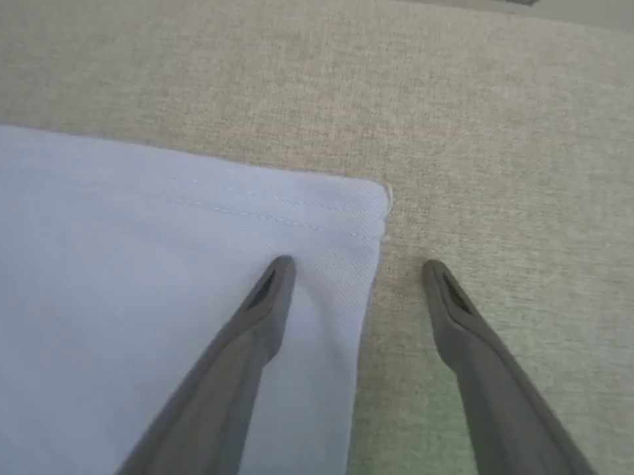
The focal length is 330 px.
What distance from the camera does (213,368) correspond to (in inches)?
2.73

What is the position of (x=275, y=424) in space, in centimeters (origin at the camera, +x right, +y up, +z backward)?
(-1.3, -6.0, -10.5)

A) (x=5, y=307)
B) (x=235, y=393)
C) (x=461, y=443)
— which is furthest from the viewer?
(x=5, y=307)

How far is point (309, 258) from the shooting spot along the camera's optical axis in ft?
0.38

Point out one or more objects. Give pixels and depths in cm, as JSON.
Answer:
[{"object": "garment", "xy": [122, 264], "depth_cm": 12.0}]

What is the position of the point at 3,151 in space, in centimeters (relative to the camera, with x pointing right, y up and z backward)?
(-12.1, 3.4, -13.2)

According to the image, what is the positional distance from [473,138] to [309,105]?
6.7cm

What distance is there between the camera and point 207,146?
12.8cm

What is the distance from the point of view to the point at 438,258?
4.47 inches

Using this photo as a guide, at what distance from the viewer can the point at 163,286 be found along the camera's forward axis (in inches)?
4.61

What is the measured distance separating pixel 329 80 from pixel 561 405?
0.15m

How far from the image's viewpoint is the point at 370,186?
117 millimetres

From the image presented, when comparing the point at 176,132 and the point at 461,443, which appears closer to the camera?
the point at 461,443

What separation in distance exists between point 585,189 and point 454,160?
0.05 m

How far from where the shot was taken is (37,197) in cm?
12.8

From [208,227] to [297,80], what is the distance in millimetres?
70

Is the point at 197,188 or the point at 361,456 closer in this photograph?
the point at 361,456

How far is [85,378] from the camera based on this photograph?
0.11 metres
